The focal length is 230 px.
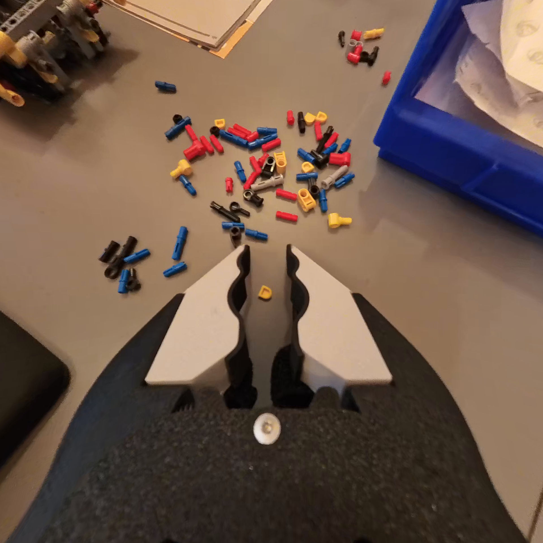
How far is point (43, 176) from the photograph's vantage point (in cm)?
17.2

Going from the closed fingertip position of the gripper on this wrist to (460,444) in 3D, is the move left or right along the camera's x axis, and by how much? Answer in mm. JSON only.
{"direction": "right", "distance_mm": 43}

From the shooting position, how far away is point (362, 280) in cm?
15.5

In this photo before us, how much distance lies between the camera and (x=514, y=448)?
0.433 feet

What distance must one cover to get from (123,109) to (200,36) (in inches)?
3.72

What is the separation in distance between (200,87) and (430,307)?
0.246m

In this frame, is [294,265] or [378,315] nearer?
[378,315]

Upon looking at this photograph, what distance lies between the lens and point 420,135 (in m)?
0.129

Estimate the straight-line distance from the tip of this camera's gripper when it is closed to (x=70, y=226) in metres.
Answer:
0.145

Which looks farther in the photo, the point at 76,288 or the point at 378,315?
the point at 76,288

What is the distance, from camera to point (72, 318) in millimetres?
149

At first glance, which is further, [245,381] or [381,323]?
[245,381]

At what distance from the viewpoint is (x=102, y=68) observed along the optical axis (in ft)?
0.641

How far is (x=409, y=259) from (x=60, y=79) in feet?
0.982

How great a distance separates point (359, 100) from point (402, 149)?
8.0 centimetres

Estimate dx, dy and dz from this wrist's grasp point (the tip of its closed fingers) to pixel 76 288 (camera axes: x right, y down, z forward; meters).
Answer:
(-0.130, 0.026, 0.001)

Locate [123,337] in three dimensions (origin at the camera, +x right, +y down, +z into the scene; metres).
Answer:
(-0.095, 0.043, 0.147)

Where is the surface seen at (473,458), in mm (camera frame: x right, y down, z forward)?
(43, 40, 48)

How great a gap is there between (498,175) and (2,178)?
33.1 centimetres

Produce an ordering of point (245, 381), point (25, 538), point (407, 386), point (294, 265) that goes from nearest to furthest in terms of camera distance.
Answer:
point (25, 538)
point (407, 386)
point (294, 265)
point (245, 381)

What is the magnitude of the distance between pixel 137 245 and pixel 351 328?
15.2 cm

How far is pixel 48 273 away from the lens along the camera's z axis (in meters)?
0.156

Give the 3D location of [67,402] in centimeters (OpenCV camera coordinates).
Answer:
(-12.4, 7.9, 13.8)

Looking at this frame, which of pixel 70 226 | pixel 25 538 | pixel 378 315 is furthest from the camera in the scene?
pixel 70 226

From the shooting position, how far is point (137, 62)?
19.7cm

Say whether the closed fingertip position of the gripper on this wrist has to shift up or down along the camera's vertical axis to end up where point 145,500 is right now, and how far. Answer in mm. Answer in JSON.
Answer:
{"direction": "down", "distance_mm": 56}

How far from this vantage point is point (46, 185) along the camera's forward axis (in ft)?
0.560
